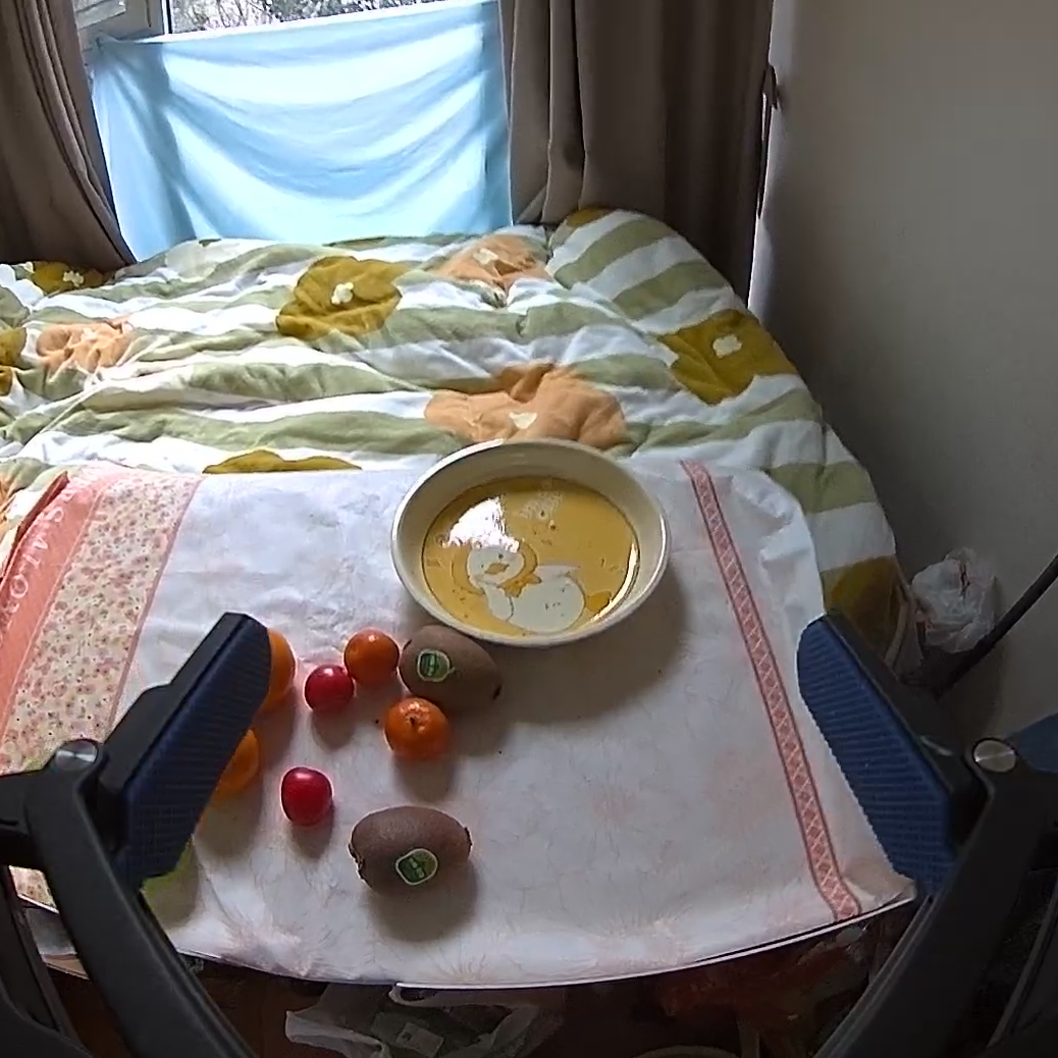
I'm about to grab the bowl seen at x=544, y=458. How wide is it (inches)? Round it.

Something like 8 in.

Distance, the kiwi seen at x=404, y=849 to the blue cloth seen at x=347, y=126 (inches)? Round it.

That's roughly 63 in.

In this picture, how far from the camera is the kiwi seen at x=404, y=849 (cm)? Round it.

Close to 26 cm.

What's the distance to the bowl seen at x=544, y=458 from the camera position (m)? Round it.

Approximately 0.52 m.

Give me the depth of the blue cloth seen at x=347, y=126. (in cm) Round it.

The depth is 143 cm.

